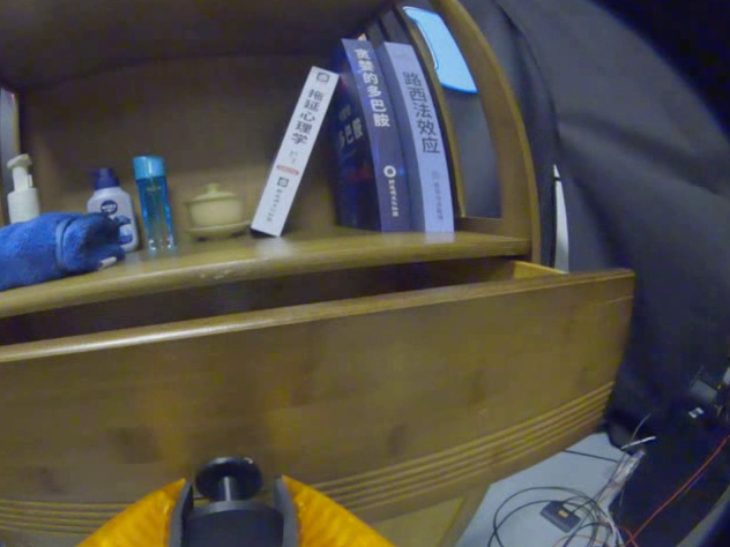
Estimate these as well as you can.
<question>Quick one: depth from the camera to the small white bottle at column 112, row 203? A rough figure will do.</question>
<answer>around 0.41 m</answer>
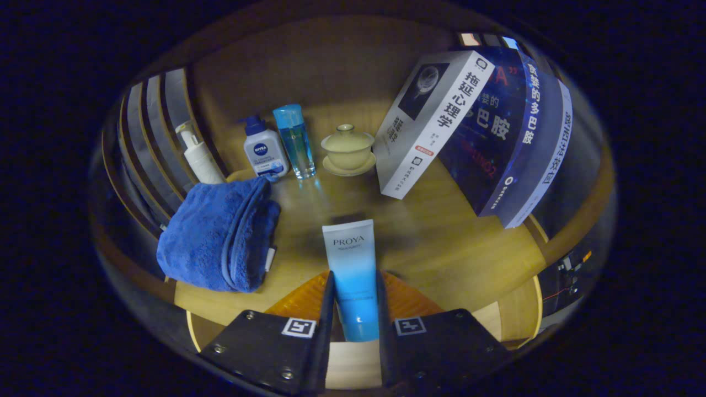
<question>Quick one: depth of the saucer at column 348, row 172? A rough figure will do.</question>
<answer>around 0.27 m</answer>
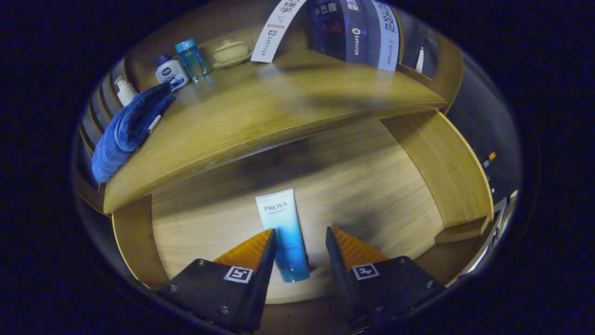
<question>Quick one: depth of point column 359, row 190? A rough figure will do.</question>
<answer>around 0.18 m</answer>
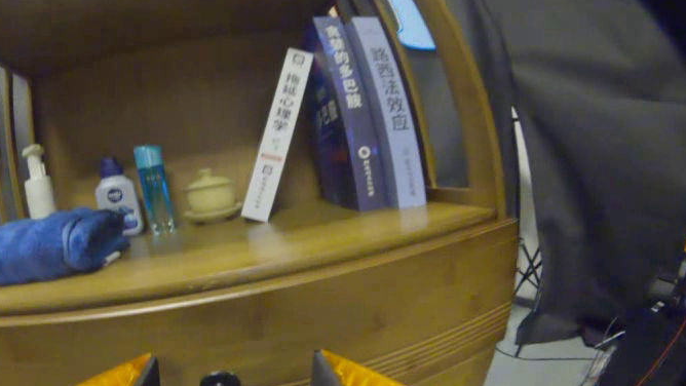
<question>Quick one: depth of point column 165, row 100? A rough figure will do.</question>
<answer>around 0.49 m</answer>
